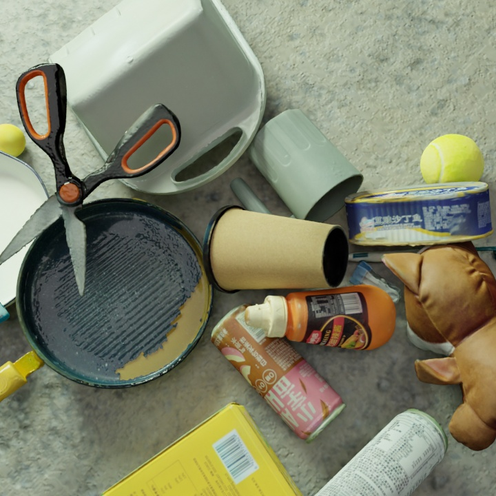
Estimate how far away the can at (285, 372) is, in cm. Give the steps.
Endpoints: (224, 315), (329, 424)
True span ≈ 15.3 cm
Apparent span = √((329 - 224)² + (424 - 315)²) = 151 px
Focal length ≈ 630 px
Depth = focal length × true span / apparent span = 630 × 15.3 / 151 = 63.8 cm
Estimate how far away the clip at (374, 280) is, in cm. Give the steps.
Endpoints: (352, 273), (400, 298)
True span ≈ 5.7 cm
Apparent span = √((400 - 352)² + (298 - 273)²) = 54 px
Depth = focal length × true span / apparent span = 630 × 5.7 / 54 = 66.5 cm
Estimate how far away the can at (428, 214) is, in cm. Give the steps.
Endpoints: (347, 223), (491, 209)
True span ≈ 14.7 cm
Apparent span = √((491 - 347)² + (223 - 209)²) = 145 px
Depth = focal length × true span / apparent span = 630 × 14.7 / 145 = 63.9 cm
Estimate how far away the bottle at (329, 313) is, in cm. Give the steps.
Endpoints: (244, 317), (395, 317)
True span ≈ 15.0 cm
Apparent span = 395 - 244 = 151 px
Depth = focal length × true span / apparent span = 630 × 15.0 / 151 = 62.6 cm
